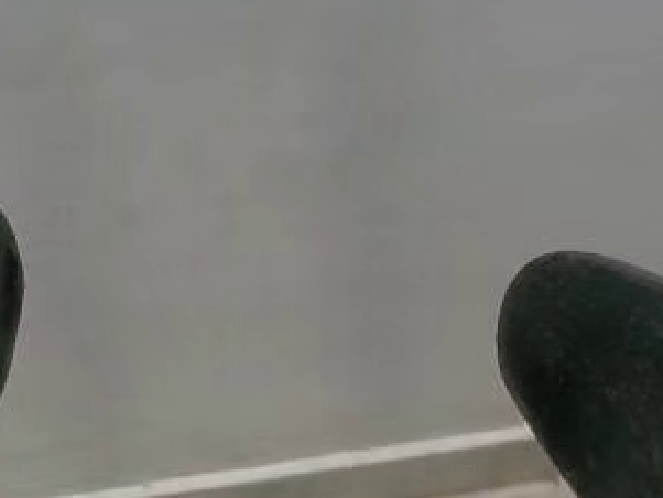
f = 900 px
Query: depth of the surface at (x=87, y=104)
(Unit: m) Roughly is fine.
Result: ~0.74 meters
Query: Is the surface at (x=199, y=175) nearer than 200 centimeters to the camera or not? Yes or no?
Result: Yes
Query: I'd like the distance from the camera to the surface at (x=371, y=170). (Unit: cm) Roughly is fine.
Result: ~83 centimeters
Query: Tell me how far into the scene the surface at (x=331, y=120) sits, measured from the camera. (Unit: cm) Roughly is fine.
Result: ~80 centimeters
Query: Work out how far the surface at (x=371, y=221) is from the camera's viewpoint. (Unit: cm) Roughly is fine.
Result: ~86 centimeters
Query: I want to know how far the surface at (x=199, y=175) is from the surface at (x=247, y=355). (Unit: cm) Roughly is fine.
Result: ~21 centimeters
